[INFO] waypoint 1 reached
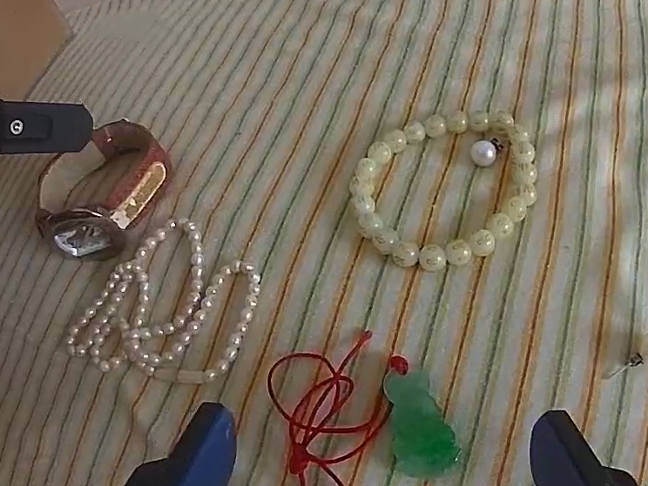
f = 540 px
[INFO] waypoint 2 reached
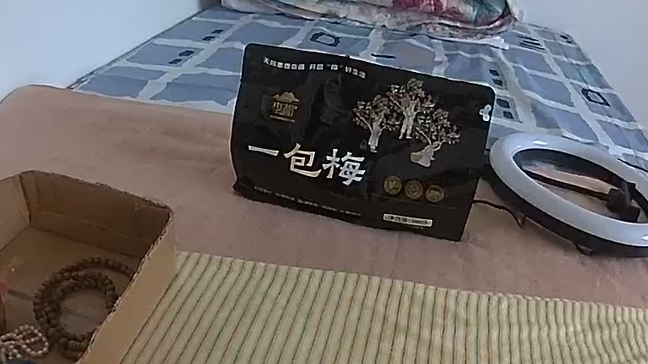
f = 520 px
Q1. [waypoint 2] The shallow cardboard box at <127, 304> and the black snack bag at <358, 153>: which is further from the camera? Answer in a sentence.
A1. The black snack bag is farther.

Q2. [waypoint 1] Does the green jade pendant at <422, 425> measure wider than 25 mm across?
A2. No.

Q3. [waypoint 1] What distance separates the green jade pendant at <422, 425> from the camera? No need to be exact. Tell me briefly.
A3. 137 mm.

